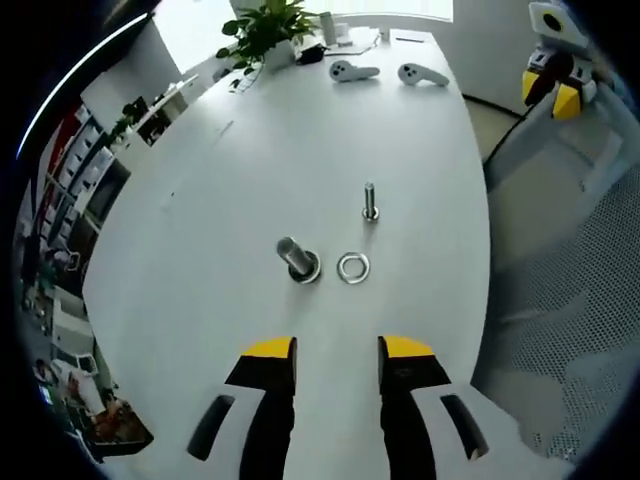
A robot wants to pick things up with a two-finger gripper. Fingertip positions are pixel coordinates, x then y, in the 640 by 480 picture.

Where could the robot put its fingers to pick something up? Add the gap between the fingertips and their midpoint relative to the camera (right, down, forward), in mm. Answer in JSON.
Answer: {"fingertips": [[354, 206], [385, 201]], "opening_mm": 34, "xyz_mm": [39, -42, 224]}

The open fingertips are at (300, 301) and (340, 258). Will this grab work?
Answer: No

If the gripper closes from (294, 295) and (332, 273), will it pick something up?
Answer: No

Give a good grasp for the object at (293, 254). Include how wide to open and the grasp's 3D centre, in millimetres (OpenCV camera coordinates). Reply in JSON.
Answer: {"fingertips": [[280, 270], [315, 247]], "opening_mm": 41, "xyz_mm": [-35, 16, 203]}

